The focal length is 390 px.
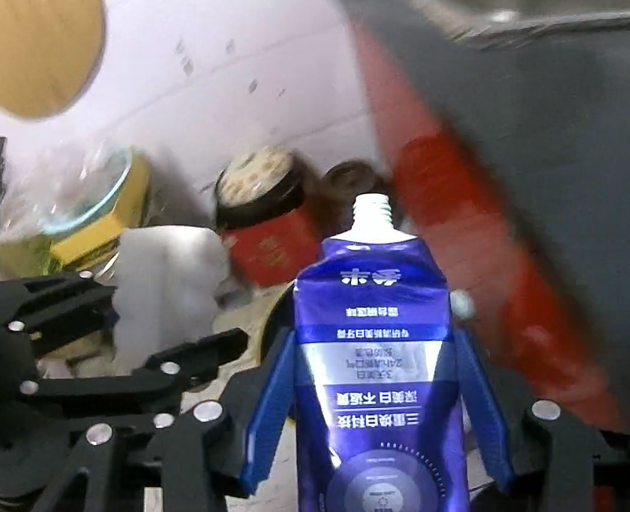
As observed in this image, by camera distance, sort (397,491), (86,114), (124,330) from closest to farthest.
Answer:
(397,491) → (124,330) → (86,114)

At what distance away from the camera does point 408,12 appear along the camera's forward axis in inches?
13.87

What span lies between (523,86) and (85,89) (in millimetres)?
1010

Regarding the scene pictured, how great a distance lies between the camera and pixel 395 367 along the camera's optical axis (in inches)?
4.11

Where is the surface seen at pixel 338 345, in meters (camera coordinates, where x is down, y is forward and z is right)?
(0.025, 0.109, 0.006)

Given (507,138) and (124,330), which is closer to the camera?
(124,330)

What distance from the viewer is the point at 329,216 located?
104.1 cm

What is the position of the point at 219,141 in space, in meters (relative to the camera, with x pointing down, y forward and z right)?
(-0.312, 1.016, -0.270)

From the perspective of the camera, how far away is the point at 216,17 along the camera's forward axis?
0.754 m

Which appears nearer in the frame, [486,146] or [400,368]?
[400,368]

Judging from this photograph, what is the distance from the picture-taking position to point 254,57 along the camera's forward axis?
848 millimetres

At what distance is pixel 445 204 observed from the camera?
479 mm

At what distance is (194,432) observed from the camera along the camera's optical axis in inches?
2.83

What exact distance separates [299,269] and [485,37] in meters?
0.841

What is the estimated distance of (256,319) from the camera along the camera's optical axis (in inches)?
41.66

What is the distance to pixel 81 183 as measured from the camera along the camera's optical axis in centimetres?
76.5

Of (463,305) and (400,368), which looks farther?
(463,305)

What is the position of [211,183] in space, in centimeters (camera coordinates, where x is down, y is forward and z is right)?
(-21.3, 111.7, -31.3)

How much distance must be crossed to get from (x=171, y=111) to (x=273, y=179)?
34.9 cm

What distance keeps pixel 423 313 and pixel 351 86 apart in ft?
3.122

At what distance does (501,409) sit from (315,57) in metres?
0.951

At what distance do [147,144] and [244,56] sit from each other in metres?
0.368

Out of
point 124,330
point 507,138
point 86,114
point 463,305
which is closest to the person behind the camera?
point 124,330
